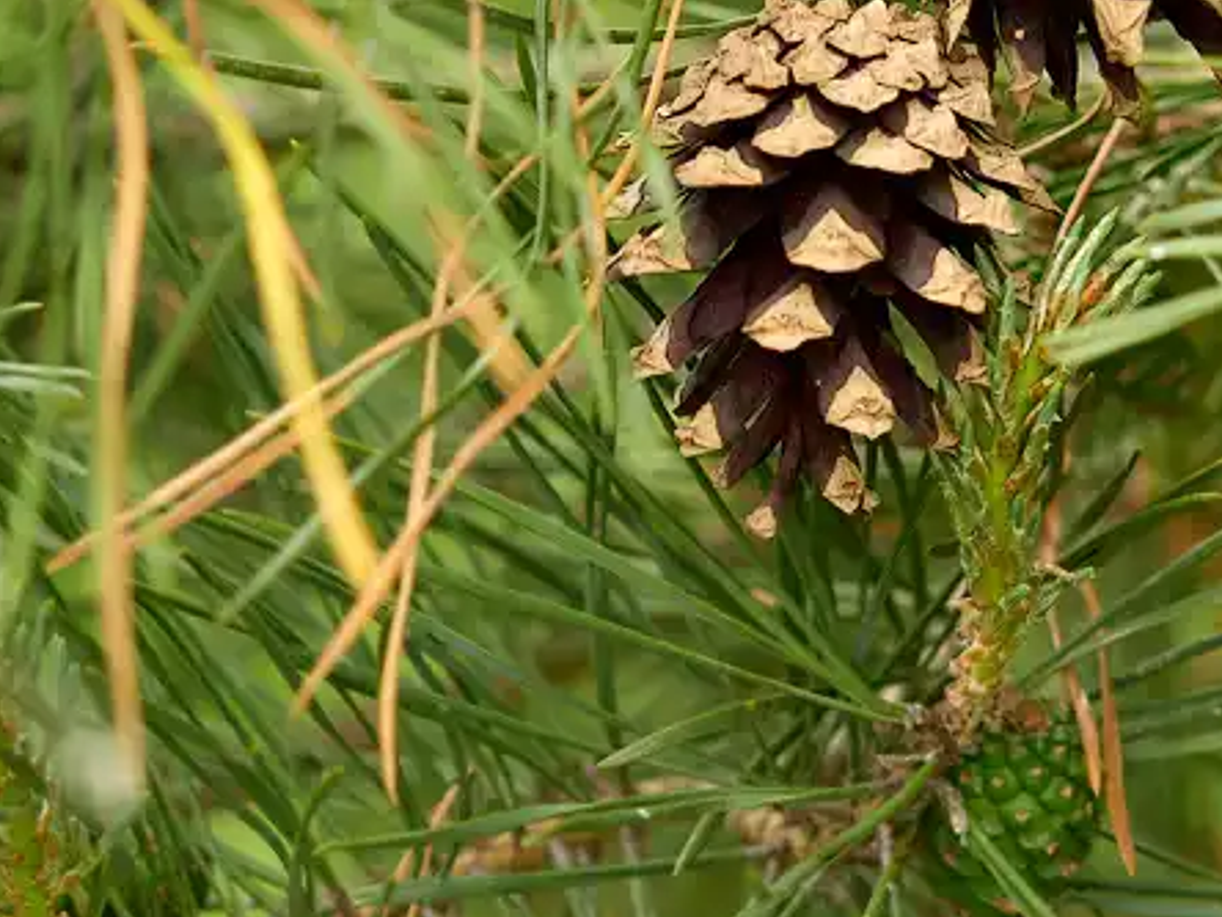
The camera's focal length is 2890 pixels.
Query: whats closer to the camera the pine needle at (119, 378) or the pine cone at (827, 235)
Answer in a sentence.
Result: Of the pine cone at (827, 235) and the pine needle at (119, 378), the one nearer the lens is the pine needle.
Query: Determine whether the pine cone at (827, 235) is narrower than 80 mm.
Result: Yes.
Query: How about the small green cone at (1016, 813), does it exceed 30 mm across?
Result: No.
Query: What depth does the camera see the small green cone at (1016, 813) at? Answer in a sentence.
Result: The distance between the lens and the small green cone at (1016, 813) is 271 mm.
